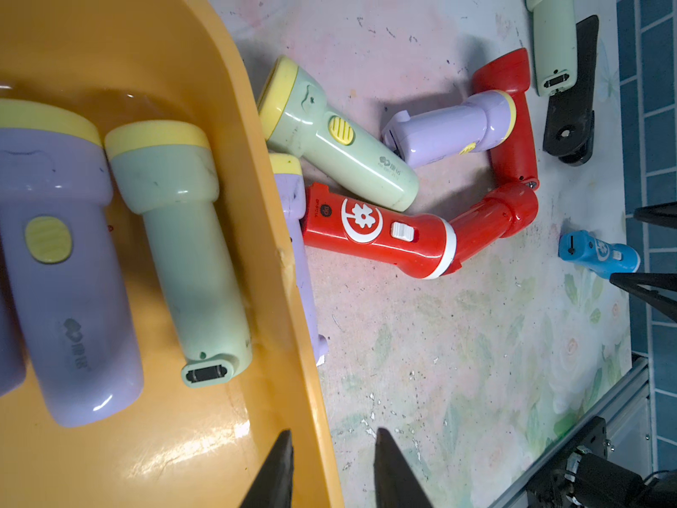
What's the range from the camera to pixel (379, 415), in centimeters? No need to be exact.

24 cm

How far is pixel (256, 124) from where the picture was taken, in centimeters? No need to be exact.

12 cm

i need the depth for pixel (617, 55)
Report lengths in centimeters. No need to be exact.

47 cm

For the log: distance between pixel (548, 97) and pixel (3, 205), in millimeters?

492 mm

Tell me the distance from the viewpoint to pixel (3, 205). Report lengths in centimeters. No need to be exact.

11 cm

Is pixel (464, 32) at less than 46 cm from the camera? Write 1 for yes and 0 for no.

1

